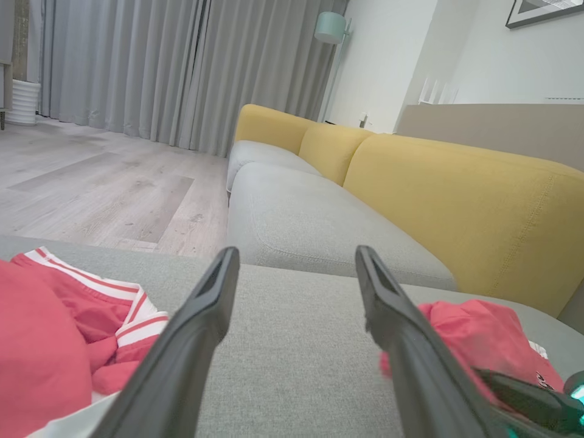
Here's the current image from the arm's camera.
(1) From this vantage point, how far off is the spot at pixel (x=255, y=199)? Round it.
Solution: 91 cm
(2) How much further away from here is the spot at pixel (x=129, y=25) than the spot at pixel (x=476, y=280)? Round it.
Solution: 222 cm
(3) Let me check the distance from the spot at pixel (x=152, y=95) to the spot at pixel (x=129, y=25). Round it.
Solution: 66 cm
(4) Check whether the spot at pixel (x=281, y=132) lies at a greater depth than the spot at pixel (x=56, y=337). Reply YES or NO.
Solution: YES
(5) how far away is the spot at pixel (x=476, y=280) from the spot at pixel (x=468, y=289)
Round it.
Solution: 3 cm
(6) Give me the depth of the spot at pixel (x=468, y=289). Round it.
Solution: 77 cm
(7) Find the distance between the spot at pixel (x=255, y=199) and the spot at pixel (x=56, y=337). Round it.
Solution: 75 cm
